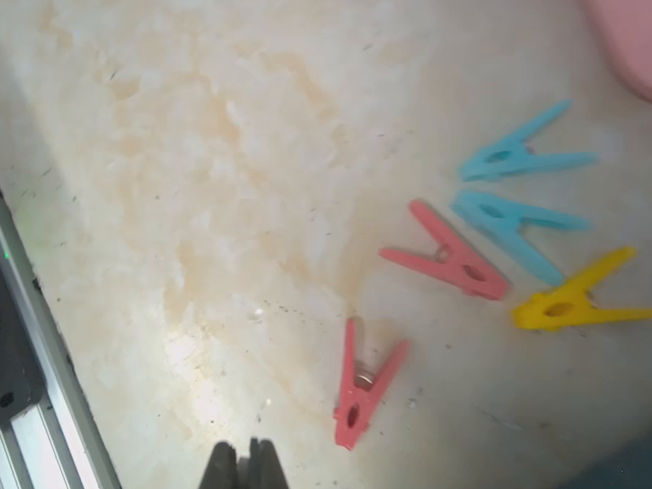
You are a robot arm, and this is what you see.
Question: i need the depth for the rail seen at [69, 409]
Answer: Approximately 188 mm

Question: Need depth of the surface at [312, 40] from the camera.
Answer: Approximately 212 mm

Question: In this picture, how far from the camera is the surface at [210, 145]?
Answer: Approximately 205 mm

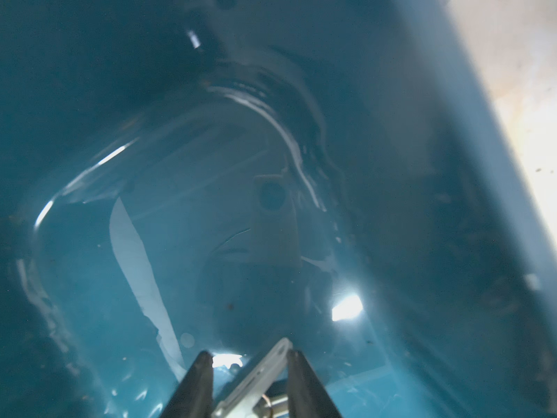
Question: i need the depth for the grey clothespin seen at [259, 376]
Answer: Approximately 102 mm

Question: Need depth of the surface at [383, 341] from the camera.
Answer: Approximately 107 mm

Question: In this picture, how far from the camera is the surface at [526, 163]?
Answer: Approximately 100 mm

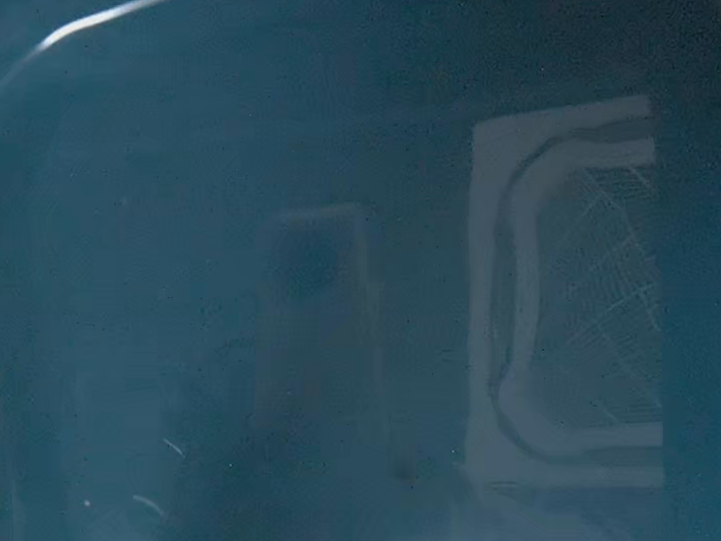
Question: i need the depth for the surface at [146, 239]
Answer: Approximately 121 mm

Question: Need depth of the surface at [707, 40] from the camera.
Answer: Approximately 125 mm

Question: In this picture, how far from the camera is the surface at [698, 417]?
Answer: Approximately 129 mm

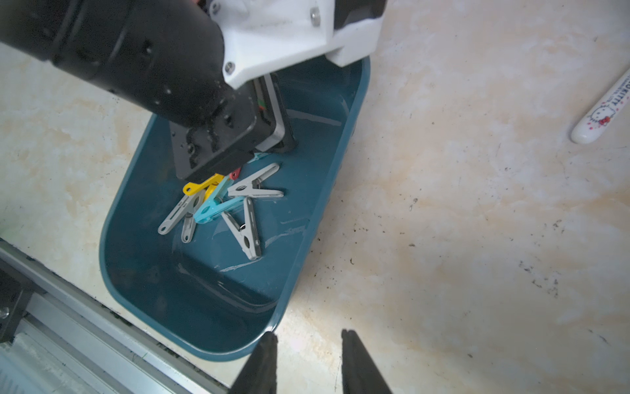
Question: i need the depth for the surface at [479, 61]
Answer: Approximately 197 mm

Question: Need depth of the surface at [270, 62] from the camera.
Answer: Approximately 106 mm

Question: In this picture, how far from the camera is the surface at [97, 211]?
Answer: Approximately 264 mm

